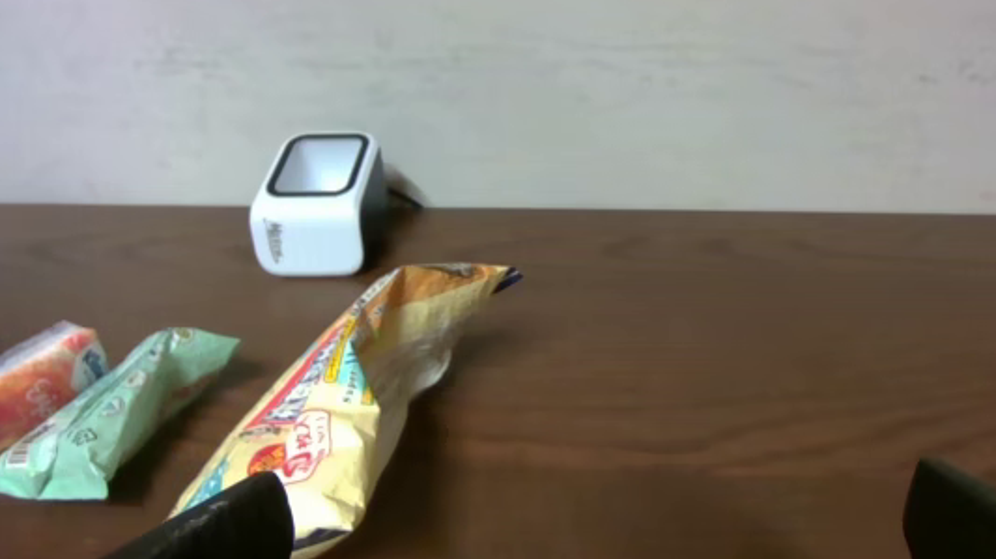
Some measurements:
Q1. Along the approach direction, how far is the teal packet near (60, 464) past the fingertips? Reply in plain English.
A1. The teal packet near (60, 464) lies ahead of the gripper tips, along the gripper axis, by 15.5 centimeters.

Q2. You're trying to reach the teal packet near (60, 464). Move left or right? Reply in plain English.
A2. The side of the gripper that the teal packet near (60, 464) is on is the left.

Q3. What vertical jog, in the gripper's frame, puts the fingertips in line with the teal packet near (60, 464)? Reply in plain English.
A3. The TCP, moving up or down in the gripper's own frame to center on the teal packet near (60, 464), needs to go 11.8 centimeters down.

